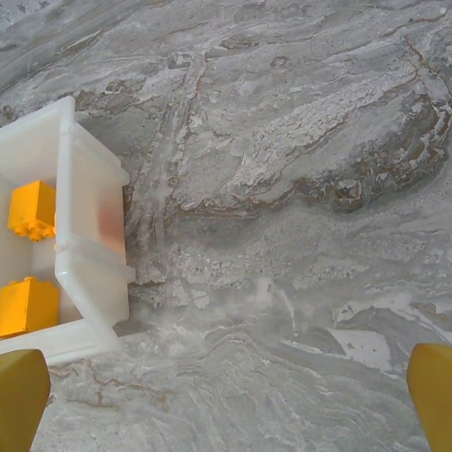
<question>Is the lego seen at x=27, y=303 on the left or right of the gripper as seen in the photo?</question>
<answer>left</answer>
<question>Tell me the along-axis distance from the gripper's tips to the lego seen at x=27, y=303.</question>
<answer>0.154 meters</answer>
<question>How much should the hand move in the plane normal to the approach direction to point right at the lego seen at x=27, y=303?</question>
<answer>left 0.148 meters; down 0.097 meters</answer>
